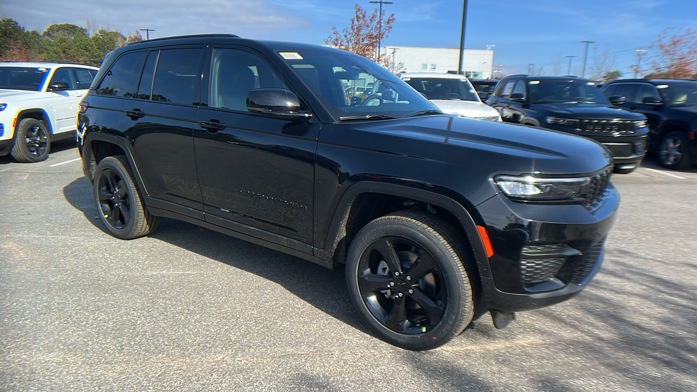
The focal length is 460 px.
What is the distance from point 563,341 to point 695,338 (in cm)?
86

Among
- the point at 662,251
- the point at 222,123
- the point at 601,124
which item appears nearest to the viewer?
the point at 222,123

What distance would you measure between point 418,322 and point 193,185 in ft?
7.05

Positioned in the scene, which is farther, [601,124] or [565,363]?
[601,124]

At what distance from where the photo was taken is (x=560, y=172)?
8.08ft

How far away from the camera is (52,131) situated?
9.47 meters

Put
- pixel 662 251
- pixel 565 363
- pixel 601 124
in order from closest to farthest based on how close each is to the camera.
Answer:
pixel 565 363 < pixel 662 251 < pixel 601 124

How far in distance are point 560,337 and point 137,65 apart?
4.24 metres

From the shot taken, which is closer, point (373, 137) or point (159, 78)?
point (373, 137)

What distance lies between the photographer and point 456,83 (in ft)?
32.0

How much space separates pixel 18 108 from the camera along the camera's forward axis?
853 centimetres

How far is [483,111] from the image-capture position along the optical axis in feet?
26.7

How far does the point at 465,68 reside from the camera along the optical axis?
74.1 metres

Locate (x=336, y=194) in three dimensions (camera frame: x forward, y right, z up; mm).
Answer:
(2943, -76, 7)

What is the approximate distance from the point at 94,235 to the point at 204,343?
8.89ft

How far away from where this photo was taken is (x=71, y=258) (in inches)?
167

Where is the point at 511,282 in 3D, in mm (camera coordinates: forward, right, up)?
(2465, 871, -462)

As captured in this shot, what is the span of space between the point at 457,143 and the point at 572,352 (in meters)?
1.47

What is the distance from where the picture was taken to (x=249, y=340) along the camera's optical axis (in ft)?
9.55

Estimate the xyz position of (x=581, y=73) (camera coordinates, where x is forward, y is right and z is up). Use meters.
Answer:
(42.41, 21.43, 11.26)

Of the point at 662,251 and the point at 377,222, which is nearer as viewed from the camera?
the point at 377,222

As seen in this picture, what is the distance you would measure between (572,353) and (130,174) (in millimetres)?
3986

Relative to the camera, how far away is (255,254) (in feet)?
14.4
